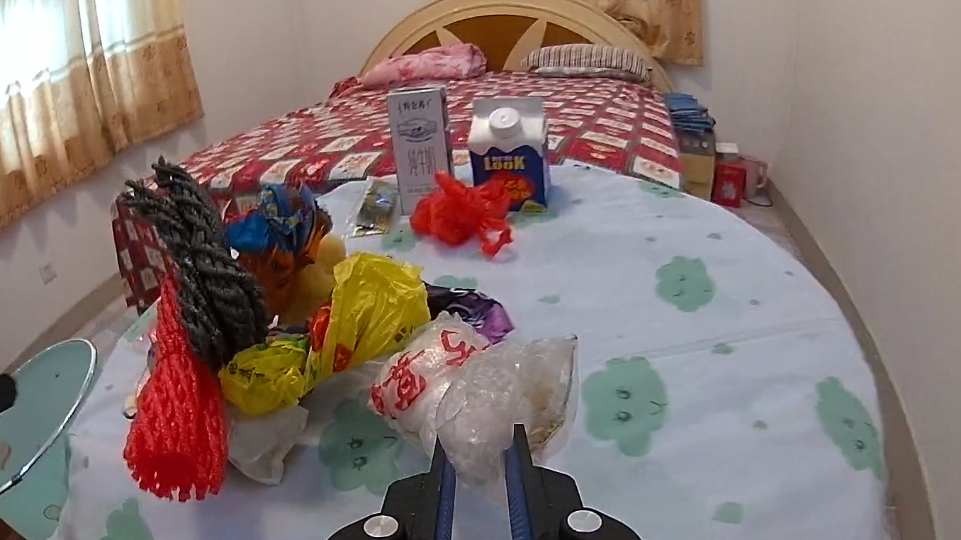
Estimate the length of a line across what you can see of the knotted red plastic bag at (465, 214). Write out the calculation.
Real size ≈ 5.2 cm
Edges: (456, 246), (473, 187)
Size in pixels = √((473 - 456)² + (246 - 187)²) = 61 px
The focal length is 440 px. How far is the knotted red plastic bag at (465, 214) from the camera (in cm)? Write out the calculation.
Distance = focal length · real size / size in pixels = 440 · 5.2 / 61 = 37.5 cm
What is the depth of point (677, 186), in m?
0.600
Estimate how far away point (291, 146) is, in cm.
88.2
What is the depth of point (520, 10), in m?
1.977
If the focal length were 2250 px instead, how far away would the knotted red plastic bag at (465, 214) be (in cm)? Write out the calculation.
Distance = focal length · real size / size in pixels = 2250 · 5.2 / 61 = 191.8 cm
